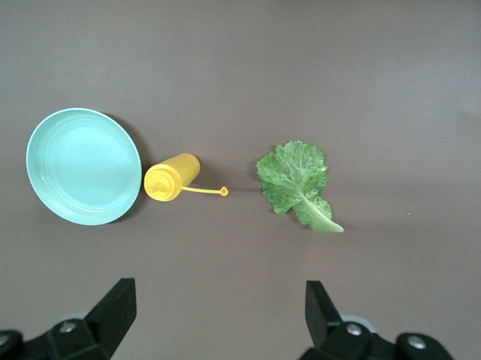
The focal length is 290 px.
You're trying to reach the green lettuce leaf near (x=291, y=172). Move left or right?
right
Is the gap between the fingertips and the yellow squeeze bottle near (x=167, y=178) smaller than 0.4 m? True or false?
true
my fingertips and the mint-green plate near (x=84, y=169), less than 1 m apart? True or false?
true
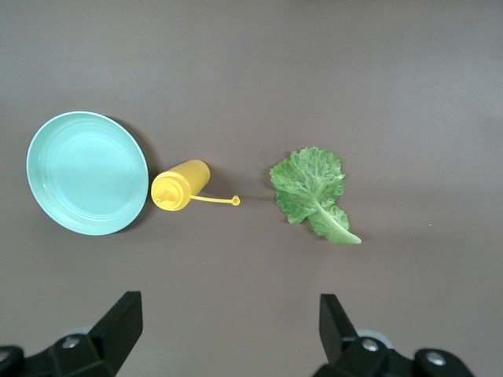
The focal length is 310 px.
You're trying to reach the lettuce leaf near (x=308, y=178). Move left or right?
right
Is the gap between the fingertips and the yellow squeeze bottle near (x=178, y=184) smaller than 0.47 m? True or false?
true
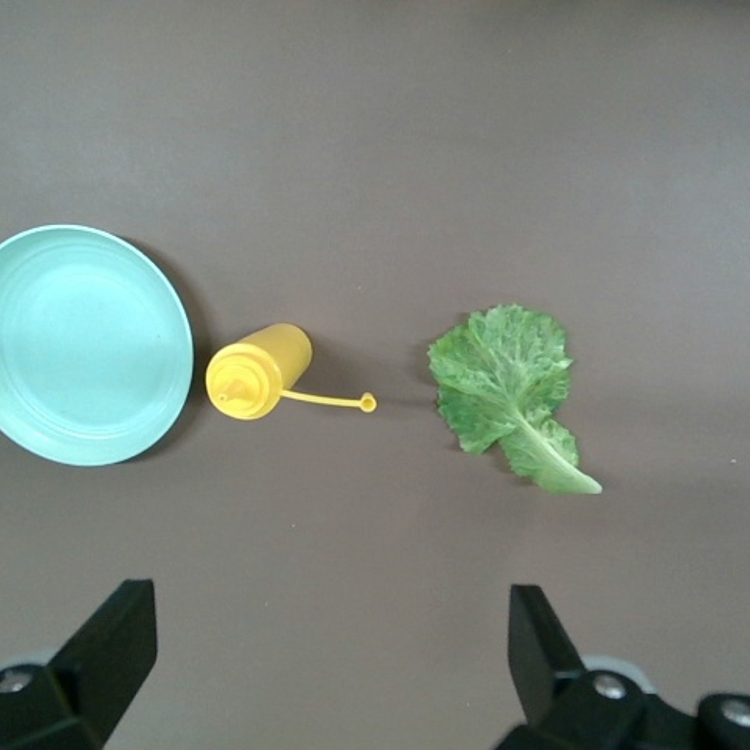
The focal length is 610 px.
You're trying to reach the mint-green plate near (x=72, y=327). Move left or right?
left
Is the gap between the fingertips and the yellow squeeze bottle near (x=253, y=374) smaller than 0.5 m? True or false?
true
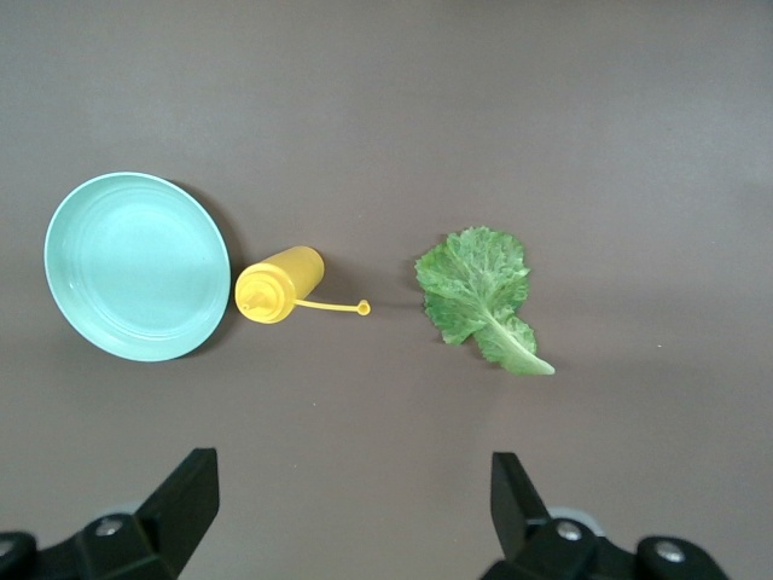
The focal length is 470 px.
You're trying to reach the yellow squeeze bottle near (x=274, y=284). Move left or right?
left
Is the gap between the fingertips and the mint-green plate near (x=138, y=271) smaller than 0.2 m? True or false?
false
